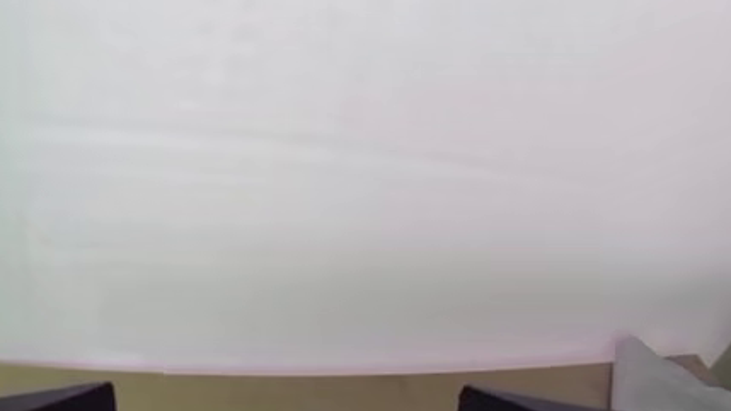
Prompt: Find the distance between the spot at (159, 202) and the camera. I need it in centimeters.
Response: It's roughly 46.7 centimeters from the lens.

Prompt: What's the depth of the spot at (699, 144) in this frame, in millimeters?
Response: 658 millimeters or so.

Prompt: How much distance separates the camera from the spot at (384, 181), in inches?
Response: Depth: 21.0 inches.

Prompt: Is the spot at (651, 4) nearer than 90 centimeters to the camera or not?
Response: yes

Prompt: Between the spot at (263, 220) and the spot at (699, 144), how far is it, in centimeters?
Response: I'd say 54.4 centimeters.

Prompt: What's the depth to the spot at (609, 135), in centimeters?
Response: It's 59.6 centimeters away.

